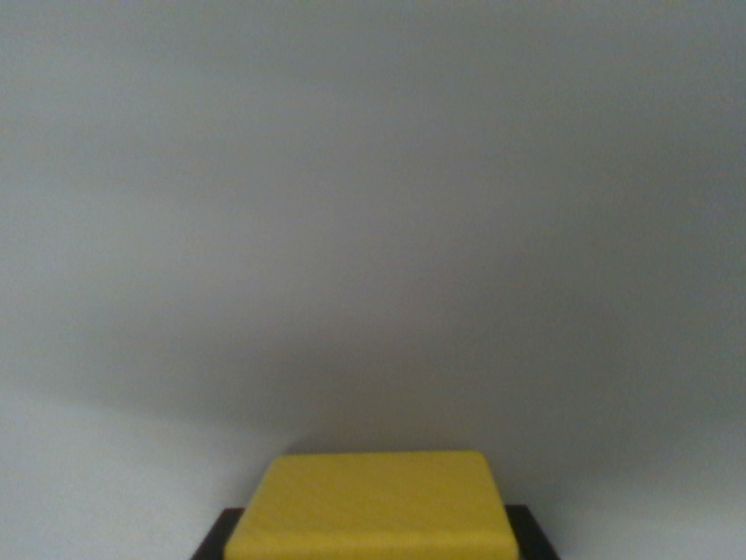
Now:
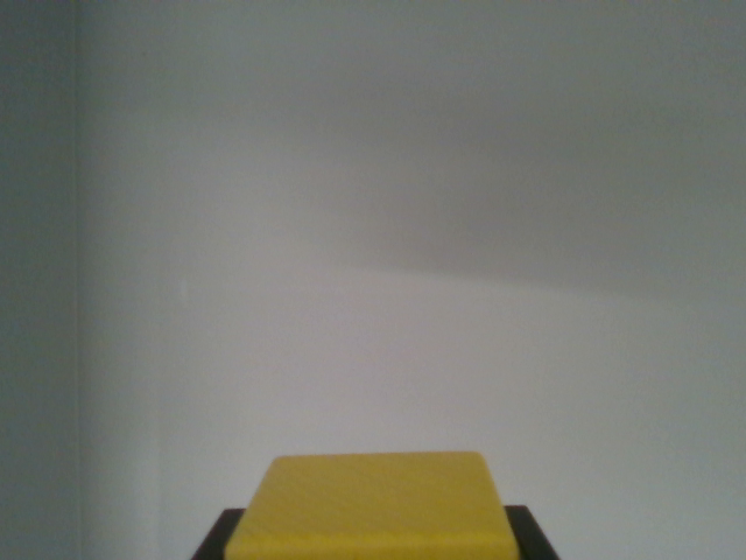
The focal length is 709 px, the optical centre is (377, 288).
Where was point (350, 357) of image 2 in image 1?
[264, 252]
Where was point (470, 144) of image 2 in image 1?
out of view
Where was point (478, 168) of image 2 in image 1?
out of view
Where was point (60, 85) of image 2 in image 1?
out of view
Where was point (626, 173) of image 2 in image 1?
out of view
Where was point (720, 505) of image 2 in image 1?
out of view
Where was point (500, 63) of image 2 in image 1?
out of view
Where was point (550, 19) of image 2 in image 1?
out of view
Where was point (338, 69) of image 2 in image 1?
out of view
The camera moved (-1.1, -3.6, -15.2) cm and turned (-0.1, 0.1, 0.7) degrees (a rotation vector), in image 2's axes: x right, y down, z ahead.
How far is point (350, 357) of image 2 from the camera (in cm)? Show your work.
In image 1: (264, 252)
Lens distortion: small
Corrected for the turn = (264, 252) rotated by (0.1, -0.1, -0.7) degrees = (262, 252)
Parallax in y = 252 - 357 = -105 px
Pixels from centre = 252 - 288 = -36 px
Depth = (focal length * move down - pixels from centre * move ahead) / parallax = (709 * (-3.6) - (-36) * (-15.2)) / (-105) = (-2552.4 - 547.2) / (-105) = -3099.6 / (-105) = 29.5 cm
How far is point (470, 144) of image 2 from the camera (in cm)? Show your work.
In image 1: out of view, so can't triangulate
Depth by eye: about 28.5 cm
